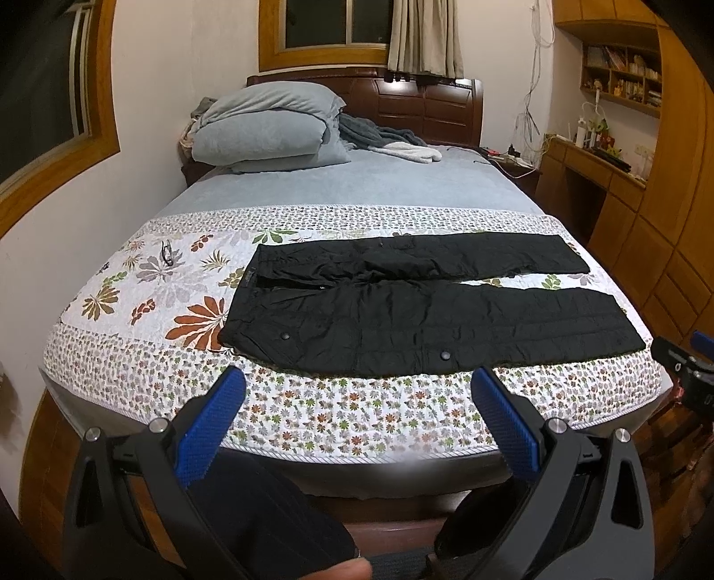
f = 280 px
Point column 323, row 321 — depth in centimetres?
Point column 323, row 321 sits about 48.8 cm away.

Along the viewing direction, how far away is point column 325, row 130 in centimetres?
115.5 cm, roughly.

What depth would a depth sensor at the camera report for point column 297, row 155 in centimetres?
About 121.0 cm.

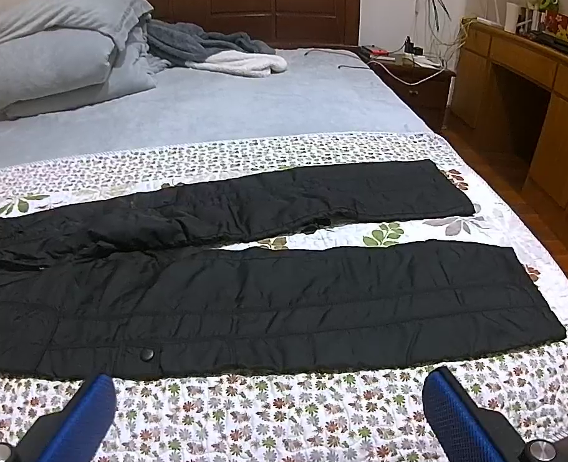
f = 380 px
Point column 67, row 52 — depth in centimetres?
Point column 67, row 52 sits about 109.4 cm away.

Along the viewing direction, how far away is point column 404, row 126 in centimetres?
107.1 cm, roughly.

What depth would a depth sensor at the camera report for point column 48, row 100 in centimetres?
About 118.9 cm.

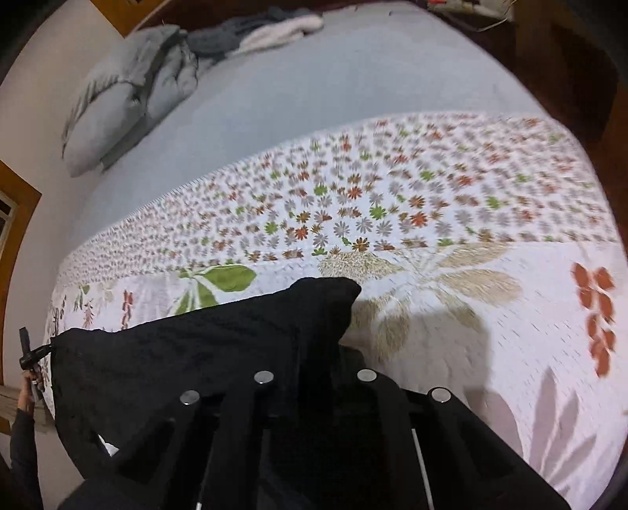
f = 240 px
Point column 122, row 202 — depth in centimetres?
Point column 122, row 202 sits about 52.1 cm away.

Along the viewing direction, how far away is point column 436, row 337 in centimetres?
14.1 cm, roughly.

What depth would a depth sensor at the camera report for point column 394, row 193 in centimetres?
About 20.0 cm.

